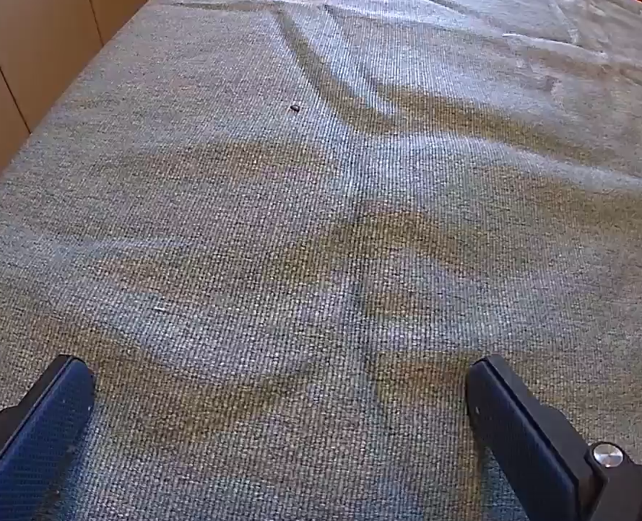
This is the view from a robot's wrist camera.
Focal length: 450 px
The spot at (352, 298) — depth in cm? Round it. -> Approximately 13 centimetres
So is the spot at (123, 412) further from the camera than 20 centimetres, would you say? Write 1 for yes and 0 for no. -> 0
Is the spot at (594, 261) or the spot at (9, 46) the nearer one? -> The spot at (594, 261)
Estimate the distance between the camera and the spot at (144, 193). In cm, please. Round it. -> Approximately 14 centimetres
